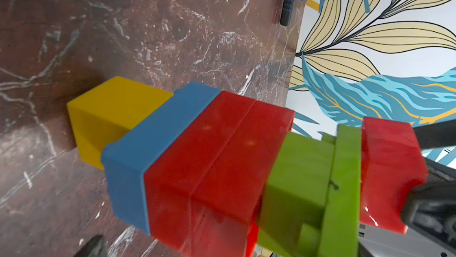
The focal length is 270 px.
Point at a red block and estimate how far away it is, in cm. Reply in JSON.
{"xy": [392, 161], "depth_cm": 10.4}
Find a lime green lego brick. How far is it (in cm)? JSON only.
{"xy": [298, 183], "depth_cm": 9.1}
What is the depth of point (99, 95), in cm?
13.4
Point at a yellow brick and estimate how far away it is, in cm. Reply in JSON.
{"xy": [119, 103], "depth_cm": 13.0}
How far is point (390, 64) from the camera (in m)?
0.645
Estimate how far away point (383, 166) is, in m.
0.103
